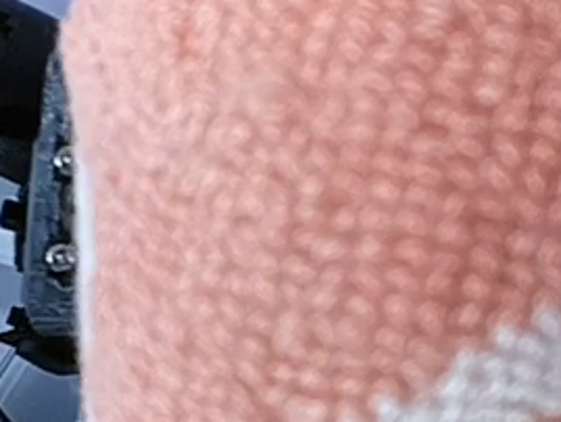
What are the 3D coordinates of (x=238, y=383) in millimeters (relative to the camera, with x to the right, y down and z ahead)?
(-3, 14, 56)

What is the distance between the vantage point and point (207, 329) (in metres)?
0.057

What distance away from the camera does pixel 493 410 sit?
5.4 centimetres

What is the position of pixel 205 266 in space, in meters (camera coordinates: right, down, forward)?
(-0.006, 0.004, 0.057)

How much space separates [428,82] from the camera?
0.169 ft

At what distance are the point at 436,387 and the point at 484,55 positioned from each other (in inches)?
1.03

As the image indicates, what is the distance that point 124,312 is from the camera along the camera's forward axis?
0.061m

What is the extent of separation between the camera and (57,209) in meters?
0.153

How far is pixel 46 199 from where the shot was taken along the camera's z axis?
0.506 ft

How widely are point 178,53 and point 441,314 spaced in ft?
0.097

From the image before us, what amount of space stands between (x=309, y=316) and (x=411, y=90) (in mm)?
19

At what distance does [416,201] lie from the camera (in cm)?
5.2

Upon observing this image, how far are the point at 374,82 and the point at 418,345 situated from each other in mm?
20

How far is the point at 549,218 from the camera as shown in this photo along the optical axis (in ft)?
0.171

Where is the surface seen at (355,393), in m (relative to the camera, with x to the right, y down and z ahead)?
(0.006, 0.014, 0.054)

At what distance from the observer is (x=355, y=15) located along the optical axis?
0.170ft
